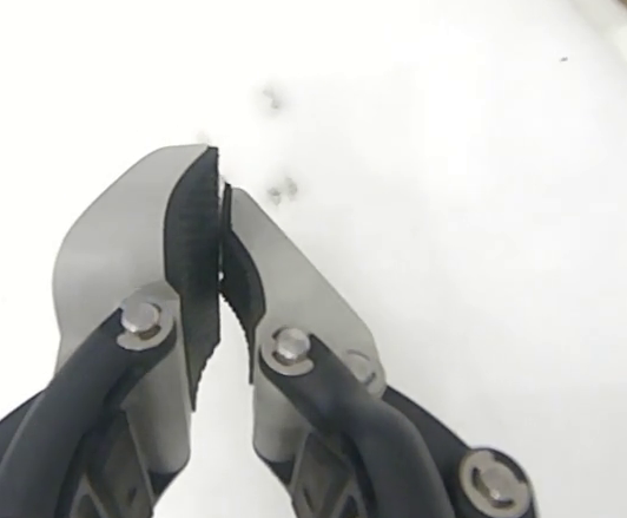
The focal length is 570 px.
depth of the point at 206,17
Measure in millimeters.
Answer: 184 millimeters
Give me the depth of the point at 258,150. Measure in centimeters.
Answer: 18.6 centimeters
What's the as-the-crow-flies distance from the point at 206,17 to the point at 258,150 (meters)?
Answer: 0.050 meters
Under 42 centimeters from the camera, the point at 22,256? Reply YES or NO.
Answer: YES
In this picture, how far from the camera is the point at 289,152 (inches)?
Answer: 7.2 inches
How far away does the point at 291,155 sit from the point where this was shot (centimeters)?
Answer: 18.4 centimeters
